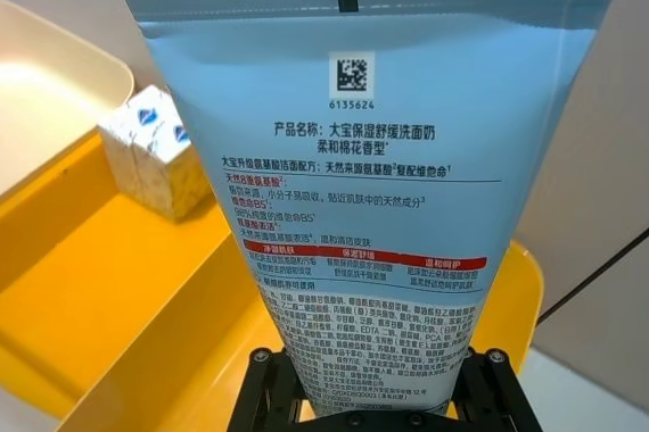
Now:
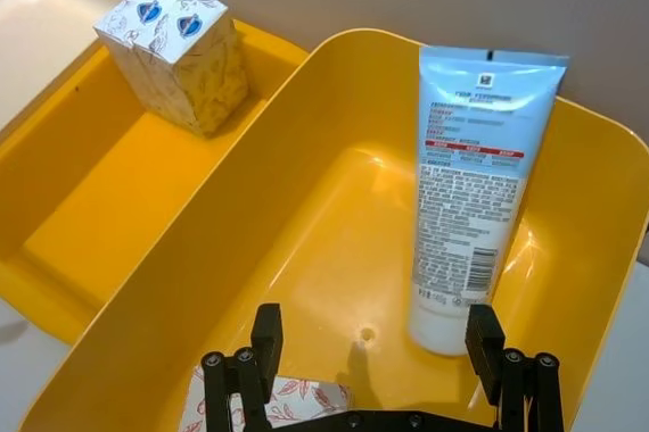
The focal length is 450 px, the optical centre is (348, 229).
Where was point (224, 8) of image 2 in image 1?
hidden
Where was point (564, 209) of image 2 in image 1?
hidden
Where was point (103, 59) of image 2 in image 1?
[94, 147]
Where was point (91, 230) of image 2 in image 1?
[53, 300]
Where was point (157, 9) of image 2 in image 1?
[155, 115]
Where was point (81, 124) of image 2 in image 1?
[61, 201]
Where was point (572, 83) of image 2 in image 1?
hidden
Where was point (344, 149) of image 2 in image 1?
hidden
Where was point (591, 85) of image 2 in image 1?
hidden
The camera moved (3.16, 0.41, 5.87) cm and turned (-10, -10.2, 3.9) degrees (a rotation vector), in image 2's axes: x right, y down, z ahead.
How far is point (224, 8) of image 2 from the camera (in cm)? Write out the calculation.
Match in image 1: hidden, so can't triangulate
Depth ≈ 30.8 cm
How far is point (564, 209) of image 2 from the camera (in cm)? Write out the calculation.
Match in image 1: hidden, so can't triangulate
Depth ≈ 29.9 cm
